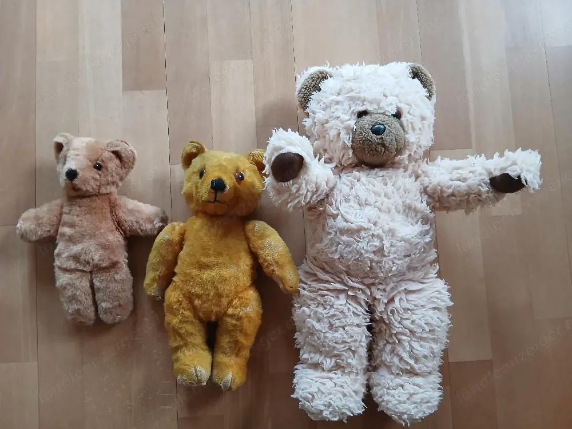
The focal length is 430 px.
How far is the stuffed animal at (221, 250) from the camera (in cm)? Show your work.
Edges: (257, 149), (224, 390)
Physical span ≈ 33.3 cm
Span in pixels = √((257 − 224)² + (390 − 149)²) = 243 px
Distance = focal length × physical span / span in pixels = 430 × 33.3 / 243 = 58.9 cm
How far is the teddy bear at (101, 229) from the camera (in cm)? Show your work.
Edges: (134, 149), (66, 314)
Physical span ≈ 25.1 cm
Span in pixels = √((134 − 66)² + (314 − 149)²) = 178 px
Distance = focal length × physical span / span in pixels = 430 × 25.1 / 178 = 60.6 cm
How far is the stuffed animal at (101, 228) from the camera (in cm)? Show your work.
Edges: (128, 143), (62, 306)
Physical span ≈ 24.7 cm
Span in pixels = √((128 − 62)² + (306 − 143)²) = 176 px
Distance = focal length × physical span / span in pixels = 430 × 24.7 / 176 = 60.3 cm
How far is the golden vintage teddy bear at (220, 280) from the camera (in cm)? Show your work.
Edges: (262, 149), (222, 388)
Physical span ≈ 33.3 cm
Span in pixels = √((262 − 222)² + (388 − 149)²) = 242 px
Distance = focal length × physical span / span in pixels = 430 × 33.3 / 242 = 59.2 cm
